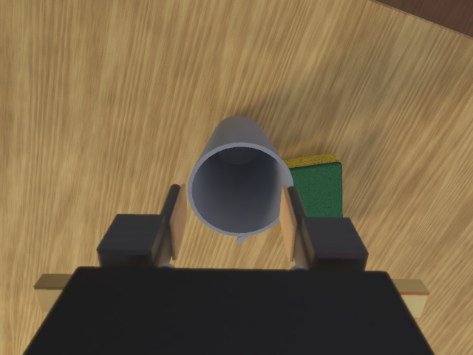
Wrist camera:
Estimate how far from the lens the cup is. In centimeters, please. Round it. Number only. 32
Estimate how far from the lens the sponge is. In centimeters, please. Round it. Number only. 32
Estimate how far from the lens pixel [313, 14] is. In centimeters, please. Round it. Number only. 29
